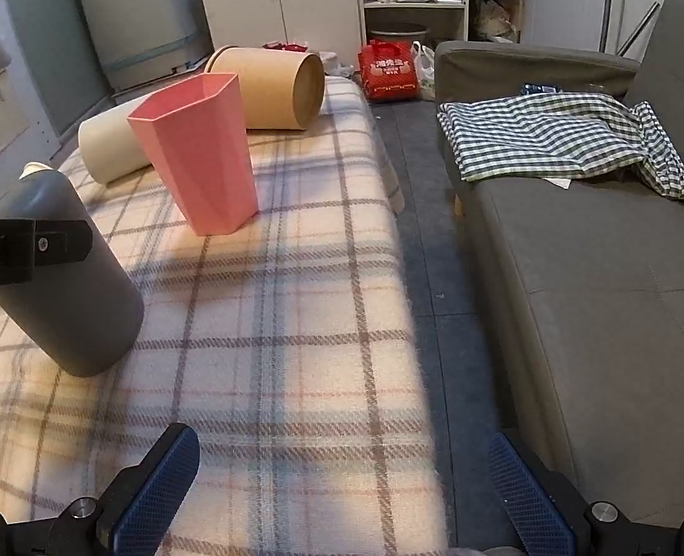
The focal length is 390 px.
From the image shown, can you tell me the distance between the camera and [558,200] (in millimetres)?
559

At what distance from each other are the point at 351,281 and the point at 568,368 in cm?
32.0

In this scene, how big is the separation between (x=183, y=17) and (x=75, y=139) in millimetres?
738

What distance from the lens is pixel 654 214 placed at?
527 millimetres

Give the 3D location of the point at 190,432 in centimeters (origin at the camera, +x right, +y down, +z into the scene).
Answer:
(-4.6, 4.6, 10.3)

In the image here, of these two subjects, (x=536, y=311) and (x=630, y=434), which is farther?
(x=536, y=311)

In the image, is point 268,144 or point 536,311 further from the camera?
point 536,311

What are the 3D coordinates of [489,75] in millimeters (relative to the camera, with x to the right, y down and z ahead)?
(346, -494, 785)

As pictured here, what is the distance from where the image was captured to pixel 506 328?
19.81 inches

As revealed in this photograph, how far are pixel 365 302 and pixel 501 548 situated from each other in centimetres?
52.0

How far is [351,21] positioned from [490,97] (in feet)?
3.316

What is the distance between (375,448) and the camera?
144 millimetres

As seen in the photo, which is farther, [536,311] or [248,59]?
[536,311]

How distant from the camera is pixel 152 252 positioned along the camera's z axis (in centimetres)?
24.5

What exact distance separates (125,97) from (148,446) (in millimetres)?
2044

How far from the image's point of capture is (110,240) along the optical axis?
0.869 ft

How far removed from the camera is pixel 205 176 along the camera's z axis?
210mm

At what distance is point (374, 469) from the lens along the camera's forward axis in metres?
0.138

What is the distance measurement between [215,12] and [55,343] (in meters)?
1.835

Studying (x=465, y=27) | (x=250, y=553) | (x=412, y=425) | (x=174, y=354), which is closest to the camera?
(x=250, y=553)

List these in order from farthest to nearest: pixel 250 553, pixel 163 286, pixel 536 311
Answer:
pixel 536 311, pixel 163 286, pixel 250 553

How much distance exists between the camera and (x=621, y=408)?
12.93 inches

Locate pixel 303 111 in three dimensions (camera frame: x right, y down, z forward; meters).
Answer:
(-0.034, -0.150, 0.323)
